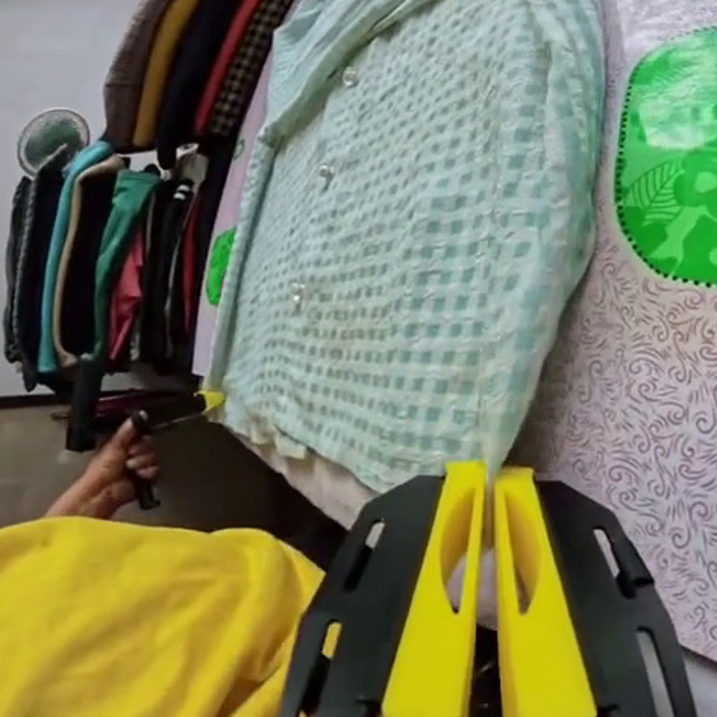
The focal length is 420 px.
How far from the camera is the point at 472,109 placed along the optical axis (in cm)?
26.8

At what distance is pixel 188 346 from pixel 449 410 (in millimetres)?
948

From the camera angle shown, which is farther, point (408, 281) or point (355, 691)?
point (408, 281)

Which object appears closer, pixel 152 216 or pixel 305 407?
pixel 305 407

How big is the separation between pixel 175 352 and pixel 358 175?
2.677ft

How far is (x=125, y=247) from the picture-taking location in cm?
96.0

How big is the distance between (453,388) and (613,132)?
0.518 feet

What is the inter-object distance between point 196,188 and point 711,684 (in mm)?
1266

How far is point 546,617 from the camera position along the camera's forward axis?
2.33 inches

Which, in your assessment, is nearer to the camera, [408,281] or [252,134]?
[408,281]

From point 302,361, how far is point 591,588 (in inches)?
15.97

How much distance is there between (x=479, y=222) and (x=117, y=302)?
98.0 centimetres

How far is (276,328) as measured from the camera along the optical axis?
21.05 inches

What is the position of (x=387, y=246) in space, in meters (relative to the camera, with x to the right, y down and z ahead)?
(0.020, -0.089, 0.338)

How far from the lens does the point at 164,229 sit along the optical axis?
3.320 ft

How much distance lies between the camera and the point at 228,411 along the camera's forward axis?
0.704 metres

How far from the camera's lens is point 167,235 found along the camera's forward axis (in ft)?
3.333

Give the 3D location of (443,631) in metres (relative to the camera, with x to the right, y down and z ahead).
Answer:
(0.013, 0.046, 0.061)

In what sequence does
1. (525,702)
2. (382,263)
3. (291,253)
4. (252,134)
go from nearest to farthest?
(525,702) < (382,263) < (291,253) < (252,134)

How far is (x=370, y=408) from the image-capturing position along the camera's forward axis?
315 mm

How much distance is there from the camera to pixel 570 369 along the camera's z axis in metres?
0.170

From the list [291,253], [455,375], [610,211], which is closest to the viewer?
[610,211]

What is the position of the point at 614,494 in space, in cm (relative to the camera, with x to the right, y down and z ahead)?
(10.1, 5.2, 14.0)
